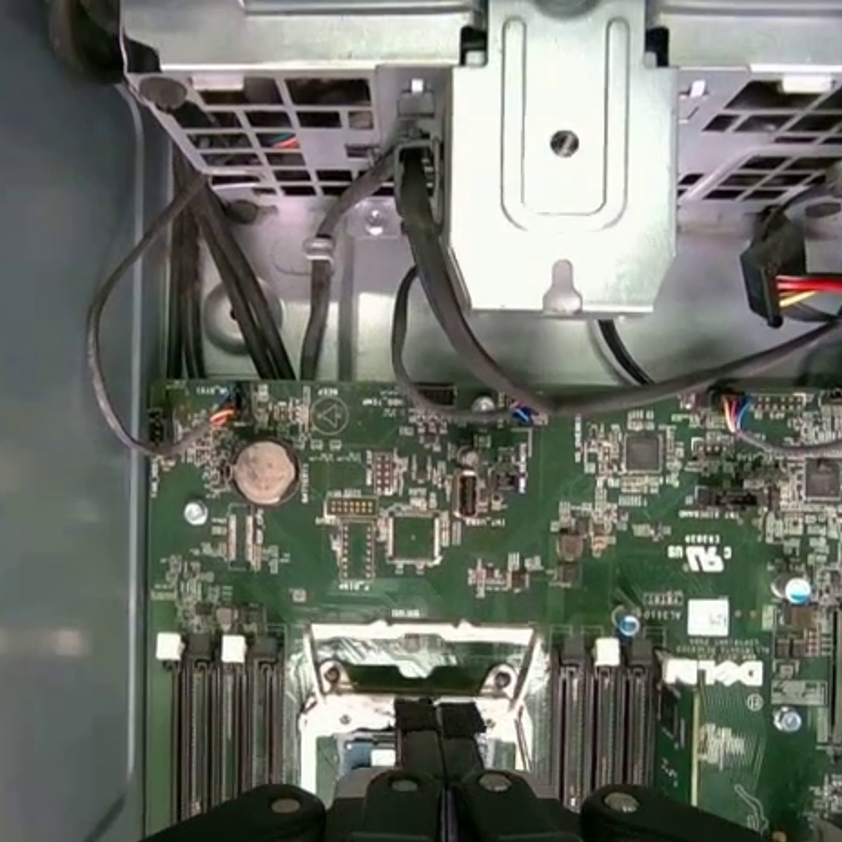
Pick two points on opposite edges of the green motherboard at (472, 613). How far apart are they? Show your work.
Actual span ≈ 22.6 cm
Edge pixels: (149, 603), (836, 626)
Span in pixels = √((836 − 149)² + (626 − 603)²) = 687 px
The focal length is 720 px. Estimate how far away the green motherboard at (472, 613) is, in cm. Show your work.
Depth = focal length × actual span / span in pixels = 720 × 22.6 / 687 = 23.7 cm
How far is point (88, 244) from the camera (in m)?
0.196
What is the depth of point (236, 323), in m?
0.252
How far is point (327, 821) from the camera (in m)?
0.105
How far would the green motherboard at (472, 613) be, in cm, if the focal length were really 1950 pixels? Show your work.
Depth = focal length × actual span / span in pixels = 1950 × 22.6 / 687 = 64.1 cm
